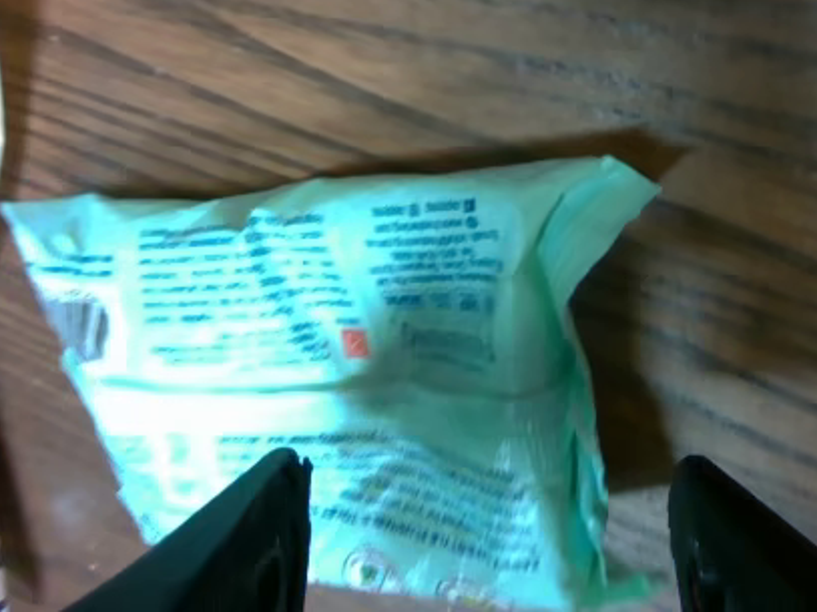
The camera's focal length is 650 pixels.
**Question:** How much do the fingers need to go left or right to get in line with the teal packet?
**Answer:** left: 3.2 centimetres

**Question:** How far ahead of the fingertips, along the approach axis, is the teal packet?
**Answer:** 2.5 centimetres

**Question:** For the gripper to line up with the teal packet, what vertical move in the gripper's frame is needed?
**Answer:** up: 1.4 centimetres

